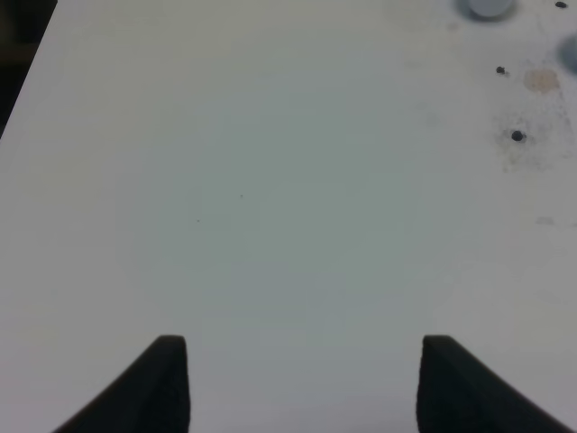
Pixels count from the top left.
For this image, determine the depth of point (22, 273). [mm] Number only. 394
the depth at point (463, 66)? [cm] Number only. 48.8
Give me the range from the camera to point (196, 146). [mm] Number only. 452
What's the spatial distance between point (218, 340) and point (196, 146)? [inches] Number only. 6.7
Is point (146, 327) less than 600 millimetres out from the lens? yes
